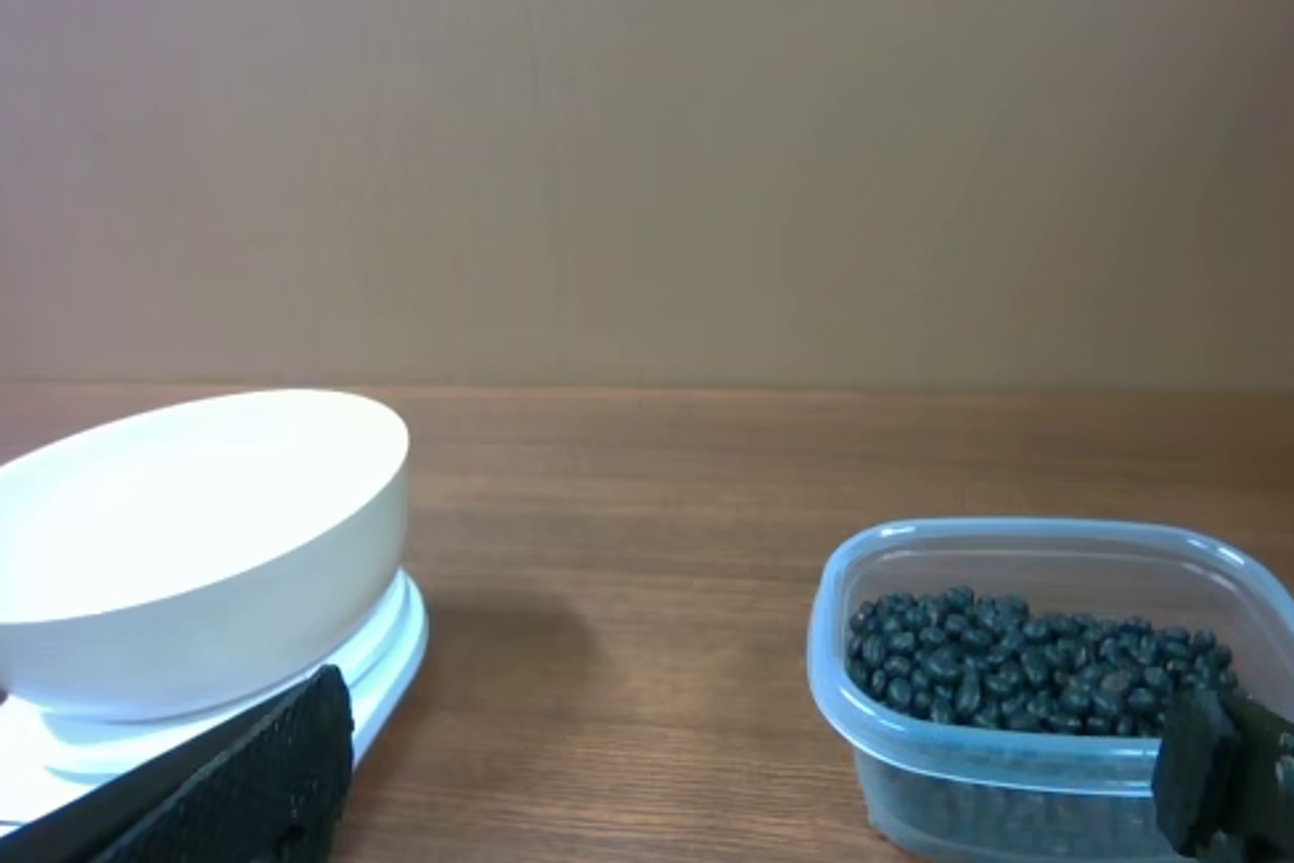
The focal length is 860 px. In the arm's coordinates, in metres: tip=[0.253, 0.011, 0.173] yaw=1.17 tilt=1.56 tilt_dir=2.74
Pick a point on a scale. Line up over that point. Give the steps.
Scale: at (33, 758)
Spot straight below the gripper: below the image
Error right in the image ≈ -0.277 m
Error up in the image ≈ 0.153 m
Image right, in the arm's axes = (cos(yaw), sin(yaw)) = (cos(1.17), sin(1.17)) = (0.390, 0.921)
Image up, in the arm's axes = (-sin(yaw), cos(yaw)) = (-0.921, 0.390)
Move = error right × image right + error up × image up = -0.277 × (0.390, 0.921) + 0.153 × (-0.921, 0.390) = (-0.249, -0.195) m
Target = tip + move = (0.253, 0.011) + (-0.249, -0.195) = (0.004, -0.184) m
Distance to move = √((-0.249)² + (-0.195)²) = 0.316 m
Lined up before the move (within 0.02 m)? 0.316 ≥ 0.02, so no
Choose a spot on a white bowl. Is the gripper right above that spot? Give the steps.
White bowl: at (170, 557)
Spot straight below the gripper: below the image
Error right in the image ≈ -0.269 m
Error up in the image ≈ 0.236 m
Image right, in the arm's axes = (cos(yaw), sin(yaw)) = (cos(1.17), sin(1.17)) = (0.390, 0.921)
Image up, in the arm's axes = (-sin(yaw), cos(yaw)) = (-0.921, 0.390)
Move = error right × image right + error up × image up = -0.269 × (0.390, 0.921) + 0.236 × (-0.921, 0.390) = (-0.322, -0.156) m
Target = tip + move = (0.253, 0.011) + (-0.322, -0.156) = (-0.069, -0.145) m
Distance to move = √((-0.322)² + (-0.156)²) = 0.358 m
Lined up (within 0.02 m)? 0.358 ≥ 0.02, so no
